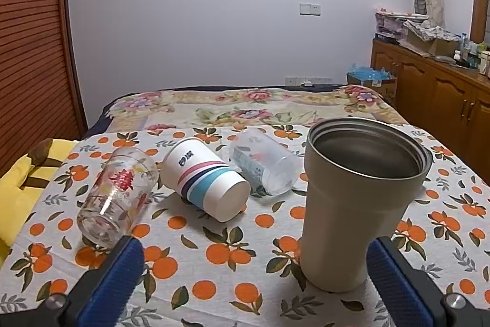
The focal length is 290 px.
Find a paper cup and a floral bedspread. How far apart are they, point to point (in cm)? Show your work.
Paper cup: pixel (191, 169), depth ≈ 30.1 cm
Floral bedspread: pixel (239, 107), depth ≈ 132.4 cm
Difference in the image plane ≈ 24.5 cm
Depth difference = 132.4 - 30.1 = 102.3 cm
Straight-line distance = √(difference in the image plane² + depth difference²) = √(24.5² + 102.3²) = 105.2 cm
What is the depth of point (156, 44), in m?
2.015
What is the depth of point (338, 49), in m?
2.244
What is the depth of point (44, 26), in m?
0.816
